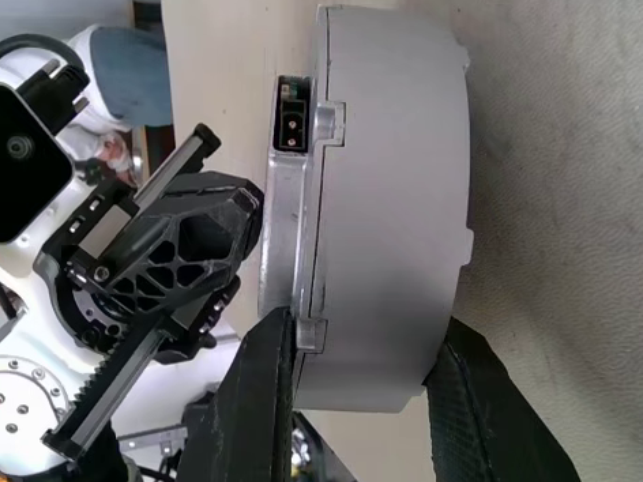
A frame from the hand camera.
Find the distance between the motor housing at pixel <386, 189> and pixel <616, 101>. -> 1.6 inches.
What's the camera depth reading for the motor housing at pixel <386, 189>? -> 3.2 inches.
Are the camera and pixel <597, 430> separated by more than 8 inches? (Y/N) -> N.
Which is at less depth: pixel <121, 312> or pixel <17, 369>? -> Pixel <121, 312>.
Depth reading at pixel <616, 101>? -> 3.5 inches.
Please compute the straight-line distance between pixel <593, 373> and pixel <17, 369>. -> 8.7 inches.
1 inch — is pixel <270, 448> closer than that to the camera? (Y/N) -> N.
